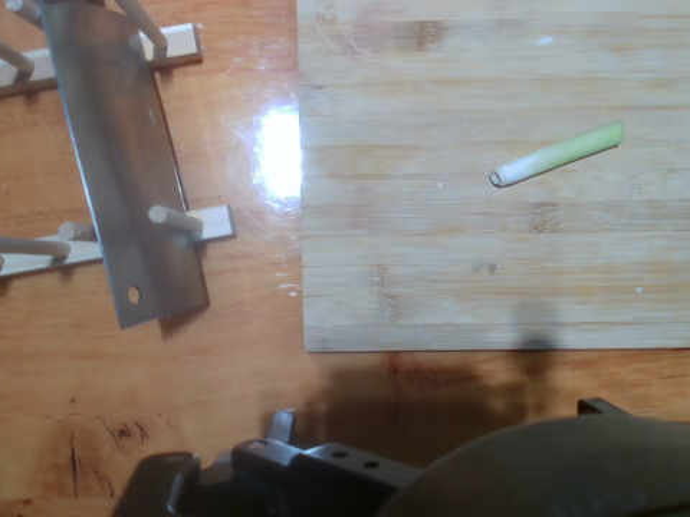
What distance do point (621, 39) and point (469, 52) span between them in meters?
0.094

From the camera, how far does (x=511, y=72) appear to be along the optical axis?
0.410 m

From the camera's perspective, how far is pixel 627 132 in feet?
1.356

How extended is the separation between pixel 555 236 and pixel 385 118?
0.129 metres

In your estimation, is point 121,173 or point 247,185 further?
point 247,185

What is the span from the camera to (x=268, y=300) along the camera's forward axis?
424mm

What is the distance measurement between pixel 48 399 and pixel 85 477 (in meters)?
0.057

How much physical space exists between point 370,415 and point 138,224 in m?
0.192

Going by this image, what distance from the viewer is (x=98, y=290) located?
422 millimetres

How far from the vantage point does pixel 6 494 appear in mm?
424

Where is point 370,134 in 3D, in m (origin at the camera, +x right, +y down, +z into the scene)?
(0.016, -0.078, 0.409)

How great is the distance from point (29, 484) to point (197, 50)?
0.997 feet

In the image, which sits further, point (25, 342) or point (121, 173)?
point (25, 342)

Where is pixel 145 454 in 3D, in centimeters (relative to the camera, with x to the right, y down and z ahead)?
(-13.1, 12.9, 42.5)

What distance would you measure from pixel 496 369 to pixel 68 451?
0.940ft

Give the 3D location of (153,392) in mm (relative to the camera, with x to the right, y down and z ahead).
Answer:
(-127, 89, 424)

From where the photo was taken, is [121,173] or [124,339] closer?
[121,173]

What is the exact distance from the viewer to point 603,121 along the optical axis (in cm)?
41.3

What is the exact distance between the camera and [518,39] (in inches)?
16.15

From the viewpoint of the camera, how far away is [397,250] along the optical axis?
411 mm

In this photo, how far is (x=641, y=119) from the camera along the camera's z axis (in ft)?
1.357
